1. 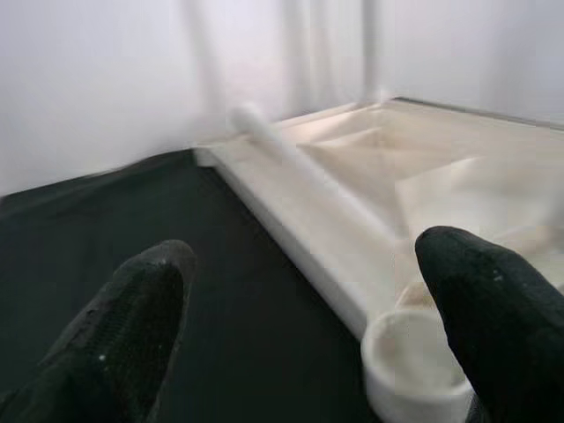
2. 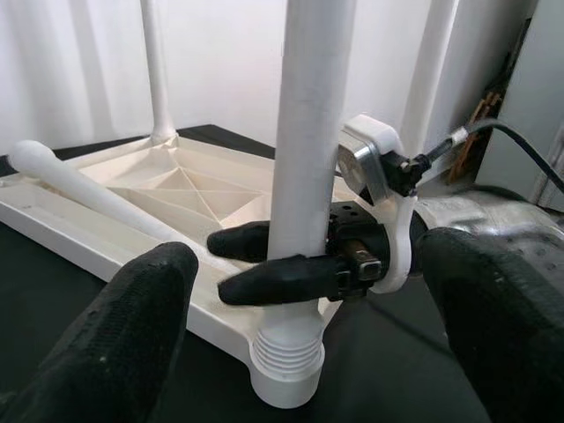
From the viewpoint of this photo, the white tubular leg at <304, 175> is 19.1 cm away.
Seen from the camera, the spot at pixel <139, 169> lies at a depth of 59.9 cm.
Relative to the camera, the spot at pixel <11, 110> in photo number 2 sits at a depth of 61.5 cm.
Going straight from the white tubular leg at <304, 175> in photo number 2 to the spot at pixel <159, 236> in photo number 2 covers 24.1 cm.
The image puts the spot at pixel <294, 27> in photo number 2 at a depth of 16.5 cm.
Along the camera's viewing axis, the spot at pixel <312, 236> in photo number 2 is 20.7 cm out.
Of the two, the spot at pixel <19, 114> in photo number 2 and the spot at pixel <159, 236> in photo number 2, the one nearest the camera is the spot at pixel <159, 236> in photo number 2.
